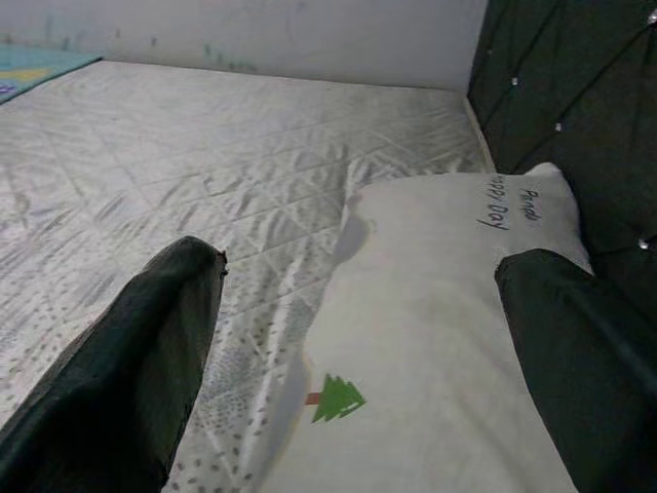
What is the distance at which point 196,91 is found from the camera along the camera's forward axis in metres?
1.212

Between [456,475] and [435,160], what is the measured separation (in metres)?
0.760

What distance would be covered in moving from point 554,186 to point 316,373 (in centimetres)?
41.7

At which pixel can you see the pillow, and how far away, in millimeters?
(441, 309), 366 millimeters

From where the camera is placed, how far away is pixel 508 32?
92.4cm

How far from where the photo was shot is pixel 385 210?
1.744 feet

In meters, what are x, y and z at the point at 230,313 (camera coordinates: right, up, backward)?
(-0.133, -0.096, -0.570)

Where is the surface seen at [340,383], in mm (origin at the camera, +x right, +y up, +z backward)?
(10, -116, -347)

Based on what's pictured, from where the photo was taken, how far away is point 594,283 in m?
0.078

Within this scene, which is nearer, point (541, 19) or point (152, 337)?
point (152, 337)

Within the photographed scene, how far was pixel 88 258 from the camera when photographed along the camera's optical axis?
0.642 metres

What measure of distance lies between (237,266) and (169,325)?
0.585 m

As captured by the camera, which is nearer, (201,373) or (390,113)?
(201,373)

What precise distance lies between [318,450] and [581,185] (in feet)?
1.573

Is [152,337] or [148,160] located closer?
[152,337]

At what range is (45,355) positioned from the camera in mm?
504

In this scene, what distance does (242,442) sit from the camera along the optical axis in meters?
0.439

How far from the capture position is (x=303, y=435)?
0.333m
